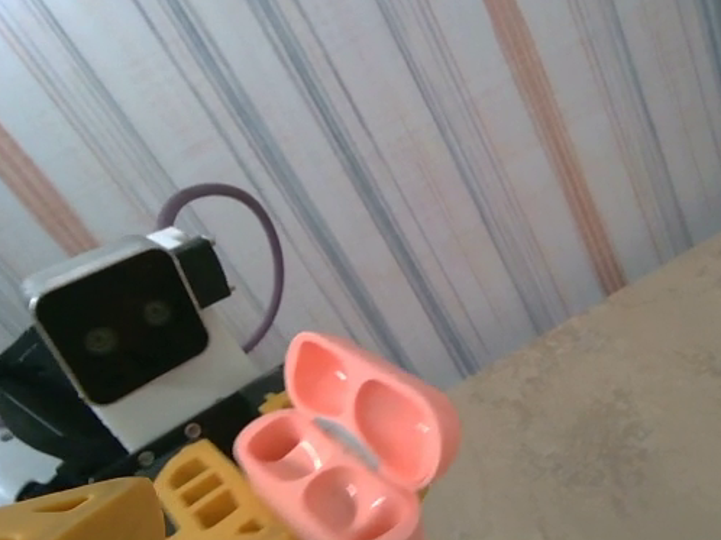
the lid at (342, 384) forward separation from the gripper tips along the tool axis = 0.05 metres
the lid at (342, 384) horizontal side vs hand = left
